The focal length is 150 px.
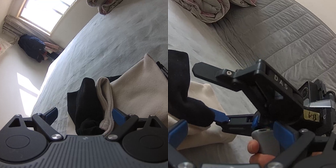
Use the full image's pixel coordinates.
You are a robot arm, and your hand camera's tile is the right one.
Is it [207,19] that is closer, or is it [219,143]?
[219,143]

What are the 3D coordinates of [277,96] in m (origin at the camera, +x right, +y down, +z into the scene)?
(0.027, 0.013, 0.159)

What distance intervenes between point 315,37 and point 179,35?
2.713 feet

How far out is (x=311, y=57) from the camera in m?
0.88

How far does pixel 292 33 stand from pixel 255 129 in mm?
908

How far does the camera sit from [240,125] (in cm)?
22.3

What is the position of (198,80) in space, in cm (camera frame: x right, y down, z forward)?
(-14.4, -1.0, 39.6)

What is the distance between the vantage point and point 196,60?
0.47 metres

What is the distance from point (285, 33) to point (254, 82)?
93.2 centimetres

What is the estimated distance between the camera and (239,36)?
1053mm

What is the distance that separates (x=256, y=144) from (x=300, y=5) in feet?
3.83

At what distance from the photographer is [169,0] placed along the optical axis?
2.243ft

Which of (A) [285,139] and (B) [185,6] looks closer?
(A) [285,139]

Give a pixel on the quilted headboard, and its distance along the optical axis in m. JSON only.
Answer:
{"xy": [304, 40], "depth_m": 0.938}

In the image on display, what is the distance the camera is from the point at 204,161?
8.43 inches

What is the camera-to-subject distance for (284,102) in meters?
0.16

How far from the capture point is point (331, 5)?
3.274 feet

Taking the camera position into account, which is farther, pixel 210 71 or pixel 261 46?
pixel 261 46
